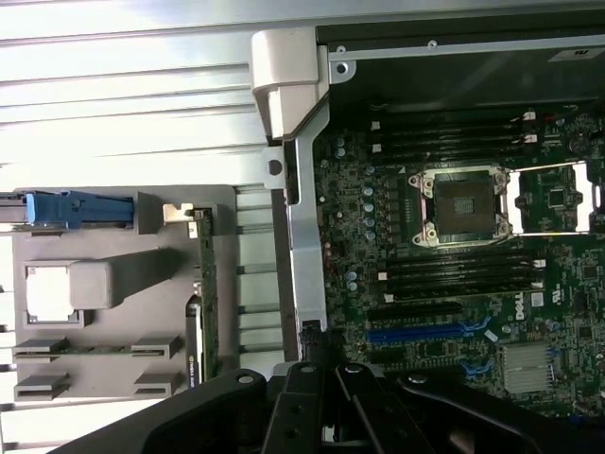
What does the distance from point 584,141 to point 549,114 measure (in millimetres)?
44

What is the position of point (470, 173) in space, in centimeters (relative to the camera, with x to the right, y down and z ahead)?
(15.9, -5.5, 34.9)

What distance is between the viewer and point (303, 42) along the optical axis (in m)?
0.197

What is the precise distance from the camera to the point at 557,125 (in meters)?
0.350

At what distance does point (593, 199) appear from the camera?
300 mm

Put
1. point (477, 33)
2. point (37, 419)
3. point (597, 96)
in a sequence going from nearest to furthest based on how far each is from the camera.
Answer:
point (477, 33) < point (597, 96) < point (37, 419)

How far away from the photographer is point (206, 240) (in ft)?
0.998

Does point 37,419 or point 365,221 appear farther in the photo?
point 37,419

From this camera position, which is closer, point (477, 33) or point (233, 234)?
point (477, 33)

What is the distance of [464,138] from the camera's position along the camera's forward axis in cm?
34.8

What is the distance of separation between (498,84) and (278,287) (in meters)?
0.253

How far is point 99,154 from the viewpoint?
14.39 inches

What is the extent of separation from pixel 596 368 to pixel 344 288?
25.9 cm

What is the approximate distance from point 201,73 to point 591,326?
1.486 ft

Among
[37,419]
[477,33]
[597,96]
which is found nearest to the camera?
[477,33]

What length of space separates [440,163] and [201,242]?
9.01 inches

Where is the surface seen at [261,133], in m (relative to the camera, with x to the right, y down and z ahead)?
(-0.039, -0.096, 0.365)

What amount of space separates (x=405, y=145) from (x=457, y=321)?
0.570ft

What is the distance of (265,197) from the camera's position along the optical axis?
36.7 centimetres

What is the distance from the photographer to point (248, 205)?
36.8 centimetres

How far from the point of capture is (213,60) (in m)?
0.362

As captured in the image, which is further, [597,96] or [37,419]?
[37,419]

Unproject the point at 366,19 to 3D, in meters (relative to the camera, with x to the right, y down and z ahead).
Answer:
(0.063, -0.207, 0.361)
